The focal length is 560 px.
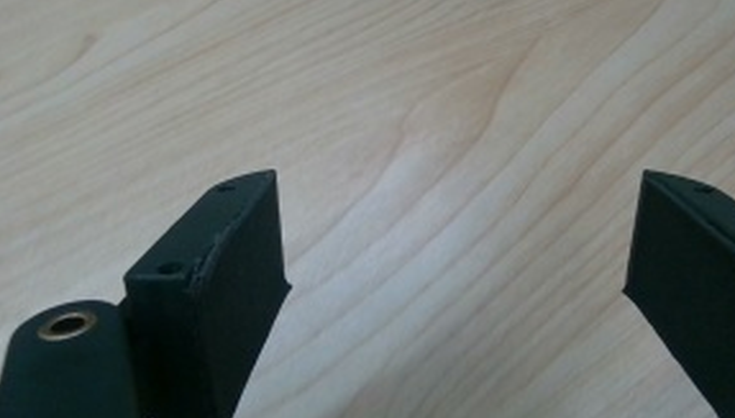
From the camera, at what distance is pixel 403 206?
0.15 m

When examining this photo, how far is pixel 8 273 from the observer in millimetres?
151

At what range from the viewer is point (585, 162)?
15.6 cm

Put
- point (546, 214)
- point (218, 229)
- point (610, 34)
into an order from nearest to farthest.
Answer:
point (218, 229) → point (546, 214) → point (610, 34)

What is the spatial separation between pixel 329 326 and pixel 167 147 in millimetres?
77

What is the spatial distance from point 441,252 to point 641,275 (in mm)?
60

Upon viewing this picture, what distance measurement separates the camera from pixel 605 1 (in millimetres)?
194

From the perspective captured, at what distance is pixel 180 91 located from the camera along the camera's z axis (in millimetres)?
183

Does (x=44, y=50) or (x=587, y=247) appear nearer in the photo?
(x=587, y=247)

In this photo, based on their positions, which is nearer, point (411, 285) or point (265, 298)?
point (265, 298)

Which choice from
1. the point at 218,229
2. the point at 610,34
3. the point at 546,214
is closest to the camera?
the point at 218,229

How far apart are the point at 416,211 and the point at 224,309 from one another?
8.3 cm

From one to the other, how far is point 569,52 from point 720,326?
5.10 inches

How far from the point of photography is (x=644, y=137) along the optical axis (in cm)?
15.9

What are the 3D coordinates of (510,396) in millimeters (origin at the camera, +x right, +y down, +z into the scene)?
(32, 42, 123)

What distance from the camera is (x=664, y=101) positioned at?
6.54 inches

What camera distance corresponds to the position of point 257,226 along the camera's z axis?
8.8 centimetres

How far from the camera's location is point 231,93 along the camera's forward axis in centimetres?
18.1

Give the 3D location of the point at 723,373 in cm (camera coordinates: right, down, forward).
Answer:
(4.9, 2.2, 7.2)

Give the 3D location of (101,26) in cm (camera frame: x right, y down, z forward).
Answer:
(-9.4, -6.5, 20.4)

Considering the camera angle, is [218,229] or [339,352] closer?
[218,229]

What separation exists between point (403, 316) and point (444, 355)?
1.4 centimetres
